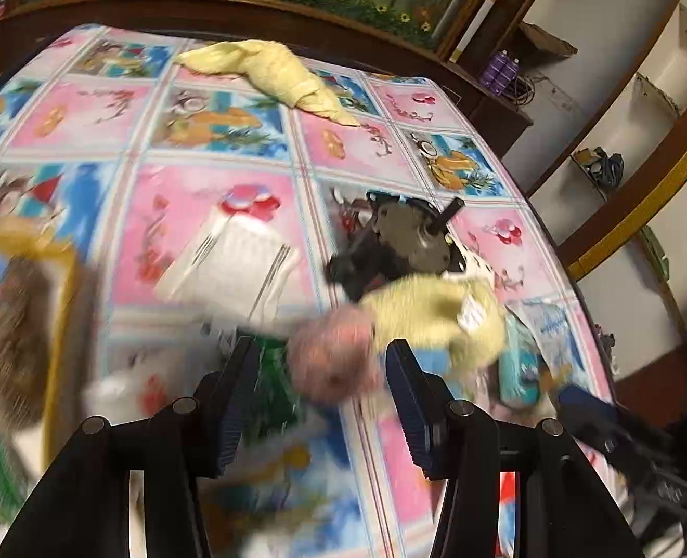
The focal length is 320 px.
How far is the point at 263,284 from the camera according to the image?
0.184m

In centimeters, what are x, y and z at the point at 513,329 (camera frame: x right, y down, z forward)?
(14.4, 4.3, 24.2)

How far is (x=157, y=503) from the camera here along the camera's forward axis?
43 millimetres

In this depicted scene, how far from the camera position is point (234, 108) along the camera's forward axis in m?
0.289

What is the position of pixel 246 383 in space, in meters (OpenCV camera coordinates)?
(-0.030, 0.033, 0.094)

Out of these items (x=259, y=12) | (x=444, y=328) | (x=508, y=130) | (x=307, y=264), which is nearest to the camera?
(x=444, y=328)

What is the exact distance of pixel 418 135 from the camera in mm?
415

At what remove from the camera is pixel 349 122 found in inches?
14.06

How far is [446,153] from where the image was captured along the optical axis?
1.344 feet

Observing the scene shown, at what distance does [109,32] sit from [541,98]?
1.803 metres

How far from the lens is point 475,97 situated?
119.6cm

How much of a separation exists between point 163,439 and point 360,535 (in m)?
0.138

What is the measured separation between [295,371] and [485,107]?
1517 millimetres

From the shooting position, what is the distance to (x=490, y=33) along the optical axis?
42.03 inches

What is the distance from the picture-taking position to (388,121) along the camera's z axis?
40.9cm

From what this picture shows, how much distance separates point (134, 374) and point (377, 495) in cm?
14.7

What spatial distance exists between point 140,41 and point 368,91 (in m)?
0.375

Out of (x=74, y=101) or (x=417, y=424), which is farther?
(x=74, y=101)

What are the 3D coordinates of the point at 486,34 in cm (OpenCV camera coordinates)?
(71.0, -115.0, 108.6)

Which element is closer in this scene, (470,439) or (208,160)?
(470,439)

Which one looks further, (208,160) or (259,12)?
(259,12)

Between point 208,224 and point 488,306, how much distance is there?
18.1 centimetres

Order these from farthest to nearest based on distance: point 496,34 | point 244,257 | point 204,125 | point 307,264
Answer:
1. point 496,34
2. point 204,125
3. point 307,264
4. point 244,257
